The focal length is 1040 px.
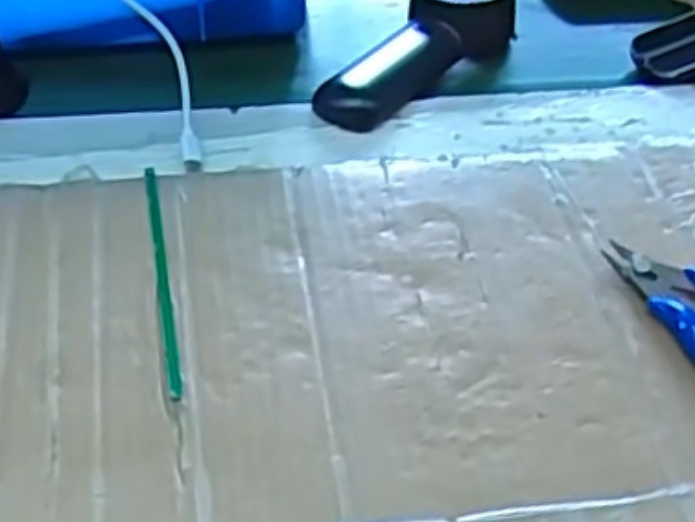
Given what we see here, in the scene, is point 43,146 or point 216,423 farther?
point 43,146

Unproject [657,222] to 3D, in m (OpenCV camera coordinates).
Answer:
(0.147, -0.018, 0.490)

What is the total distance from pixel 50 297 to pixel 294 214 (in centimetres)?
11.5

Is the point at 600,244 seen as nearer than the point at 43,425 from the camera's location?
No

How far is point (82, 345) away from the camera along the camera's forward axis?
42.4 cm

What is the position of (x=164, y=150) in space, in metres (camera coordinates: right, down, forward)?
(-0.089, -0.054, 0.506)

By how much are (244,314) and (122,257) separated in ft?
0.205

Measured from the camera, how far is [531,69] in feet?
1.989

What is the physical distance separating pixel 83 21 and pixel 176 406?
0.761 feet

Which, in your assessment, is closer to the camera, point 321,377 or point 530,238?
point 321,377

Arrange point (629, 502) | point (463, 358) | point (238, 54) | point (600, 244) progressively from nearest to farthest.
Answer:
point (629, 502) < point (463, 358) < point (600, 244) < point (238, 54)

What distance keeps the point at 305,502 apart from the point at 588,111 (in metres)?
0.276

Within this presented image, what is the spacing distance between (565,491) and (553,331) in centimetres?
7.8

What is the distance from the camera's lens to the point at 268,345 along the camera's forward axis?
0.430 m

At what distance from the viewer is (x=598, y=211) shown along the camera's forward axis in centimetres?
49.2

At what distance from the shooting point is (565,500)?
391mm

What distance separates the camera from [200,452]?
1.302 feet

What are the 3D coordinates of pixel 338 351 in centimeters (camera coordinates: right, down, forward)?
(-0.4, 3.7, 43.0)

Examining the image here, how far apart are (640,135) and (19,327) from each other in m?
0.321

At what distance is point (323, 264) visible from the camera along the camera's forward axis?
0.460 metres

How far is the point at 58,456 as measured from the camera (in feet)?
1.289

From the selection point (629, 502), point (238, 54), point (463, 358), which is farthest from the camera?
point (238, 54)

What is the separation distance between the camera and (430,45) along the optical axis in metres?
0.571
